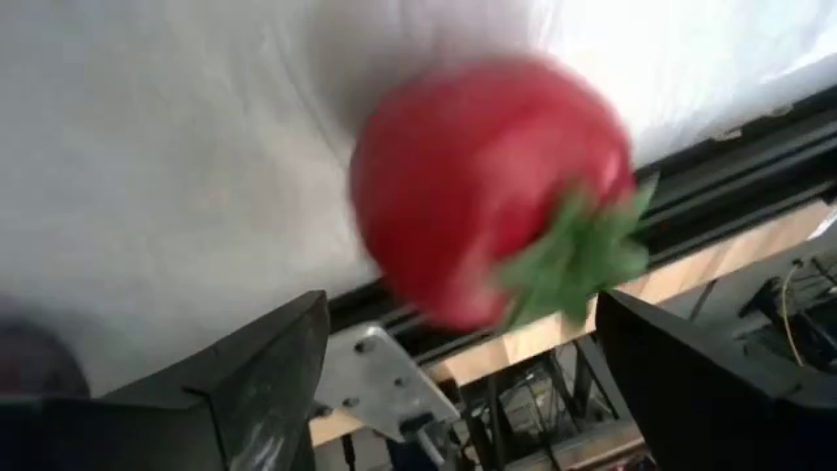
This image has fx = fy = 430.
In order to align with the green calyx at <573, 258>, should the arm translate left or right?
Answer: Relative to the gripper, the green calyx at <573, 258> is on the right.
